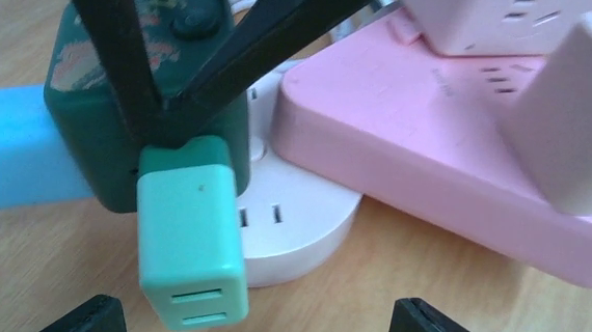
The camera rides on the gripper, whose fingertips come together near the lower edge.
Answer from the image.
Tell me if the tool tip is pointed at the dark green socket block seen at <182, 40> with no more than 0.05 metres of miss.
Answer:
No.
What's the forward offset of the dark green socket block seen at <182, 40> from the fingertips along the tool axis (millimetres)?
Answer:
53
